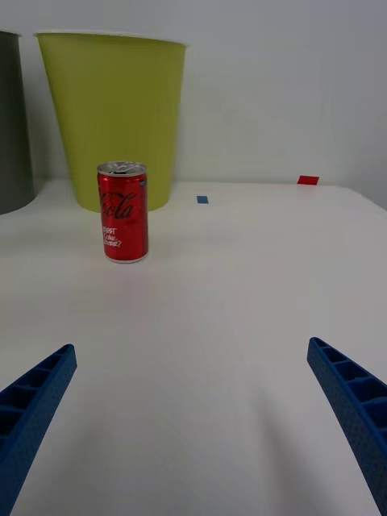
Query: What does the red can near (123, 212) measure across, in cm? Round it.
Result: 5 centimetres
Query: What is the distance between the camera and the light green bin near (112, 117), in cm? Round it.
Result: 40 centimetres
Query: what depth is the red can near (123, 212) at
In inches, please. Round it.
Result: 13 inches
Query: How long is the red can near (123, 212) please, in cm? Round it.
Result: 11 centimetres
